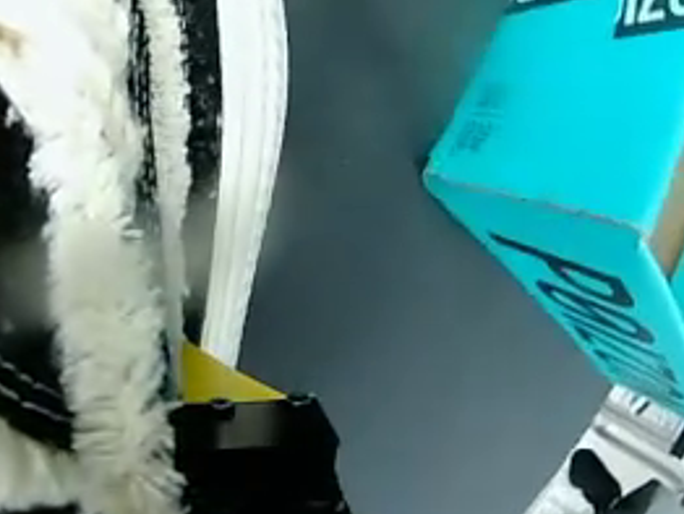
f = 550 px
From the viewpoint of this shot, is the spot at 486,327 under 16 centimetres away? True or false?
False
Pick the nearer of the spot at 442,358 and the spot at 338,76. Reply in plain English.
The spot at 338,76 is closer.
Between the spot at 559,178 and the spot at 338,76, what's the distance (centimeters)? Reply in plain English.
~12.9 centimetres
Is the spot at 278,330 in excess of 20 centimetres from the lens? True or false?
True
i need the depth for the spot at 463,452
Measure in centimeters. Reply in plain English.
Approximately 43.7 centimetres.
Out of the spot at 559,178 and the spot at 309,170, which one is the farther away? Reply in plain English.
The spot at 309,170 is deeper.
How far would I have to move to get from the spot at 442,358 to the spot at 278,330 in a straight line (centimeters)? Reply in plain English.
Best guess: 13.6 centimetres.
